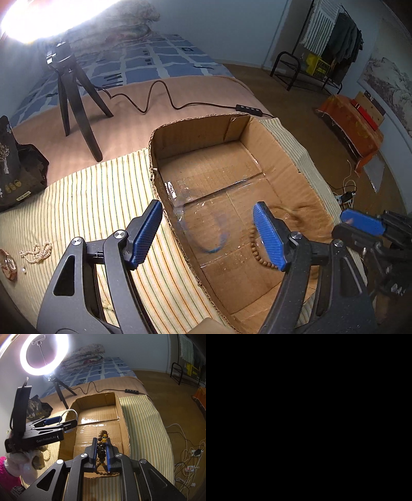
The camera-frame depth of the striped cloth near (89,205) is 6.8 inches.
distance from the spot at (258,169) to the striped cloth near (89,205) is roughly 10.5 inches
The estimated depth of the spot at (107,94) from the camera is 13.0 inches.
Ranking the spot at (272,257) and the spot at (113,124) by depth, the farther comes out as the spot at (113,124).
